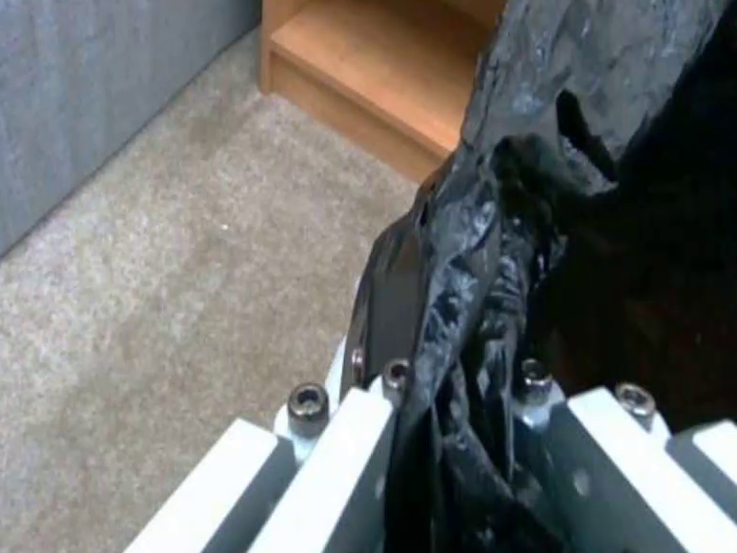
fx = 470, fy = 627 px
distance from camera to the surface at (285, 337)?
About 19.0 inches.
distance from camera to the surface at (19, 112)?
About 16.4 inches.
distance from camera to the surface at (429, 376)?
About 3.8 inches.
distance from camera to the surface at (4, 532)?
About 14.0 inches.
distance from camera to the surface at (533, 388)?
About 3.9 inches.
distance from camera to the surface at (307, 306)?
About 19.9 inches.
